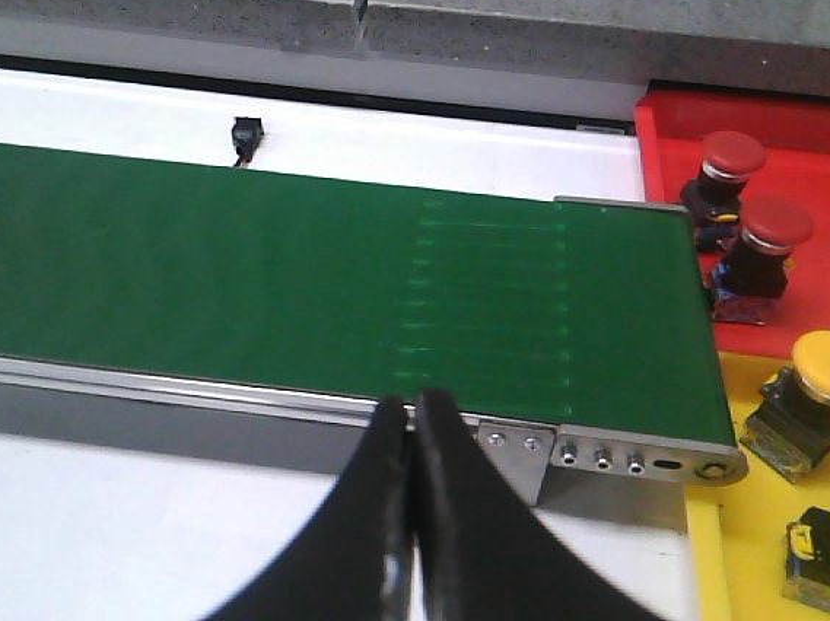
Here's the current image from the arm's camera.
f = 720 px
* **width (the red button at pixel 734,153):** 3.6 cm
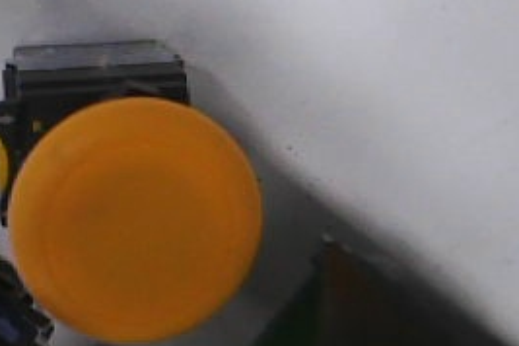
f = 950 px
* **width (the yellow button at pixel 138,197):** 3.9 cm
